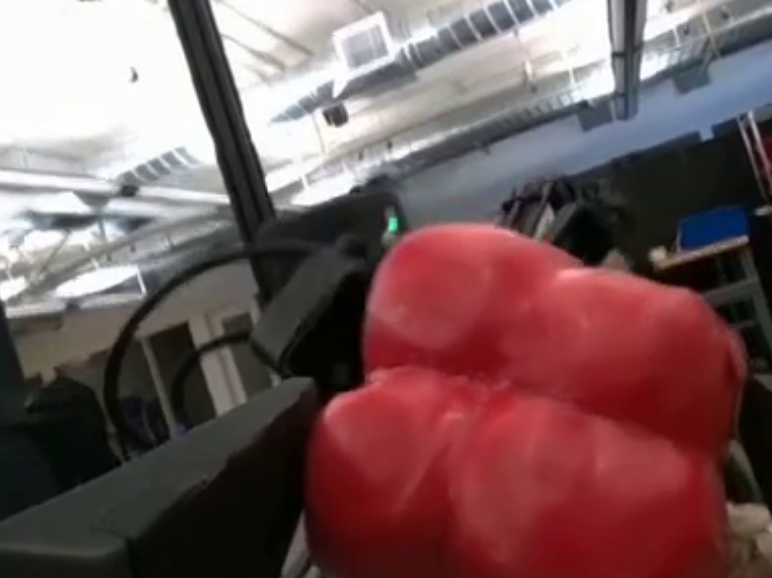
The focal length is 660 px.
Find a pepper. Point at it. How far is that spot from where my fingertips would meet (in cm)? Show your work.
Where the fingertips would meet: at (528, 401), depth ~ 10.9 cm
Pepper: at (523, 428), depth ~ 8.5 cm
Ahead = object depth - fingertip depth = 8.5 - 10.9 = -2.4 cm
Right of the fingertips ~ -0.3 cm
Down from the fingertips ~ 0.0 cm
Distance = sqrt(ahead**2 + right**2 + down**2) = sqrt((-2.4)**2 + (-0.3)**2 + 0.0**2) = 2.4 cm
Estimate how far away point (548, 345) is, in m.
0.092
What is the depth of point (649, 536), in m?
0.078
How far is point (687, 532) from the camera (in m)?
0.080
